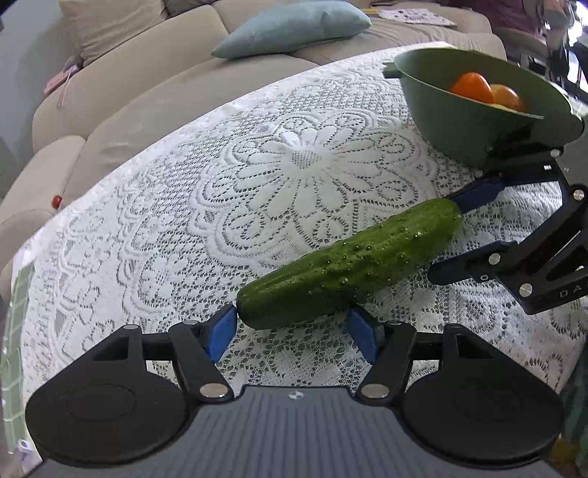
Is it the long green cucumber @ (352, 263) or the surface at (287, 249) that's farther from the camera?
surface at (287, 249)
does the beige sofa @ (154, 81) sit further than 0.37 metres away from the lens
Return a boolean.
True
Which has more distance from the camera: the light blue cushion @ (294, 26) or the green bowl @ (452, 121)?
light blue cushion
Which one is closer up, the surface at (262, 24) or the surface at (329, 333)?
surface at (329, 333)
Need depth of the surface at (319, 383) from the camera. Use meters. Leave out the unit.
0.144
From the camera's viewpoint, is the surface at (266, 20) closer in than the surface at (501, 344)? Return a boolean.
False
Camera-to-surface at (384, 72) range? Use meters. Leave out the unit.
0.204
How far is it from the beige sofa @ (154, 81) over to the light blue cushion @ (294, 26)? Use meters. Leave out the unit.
0.641
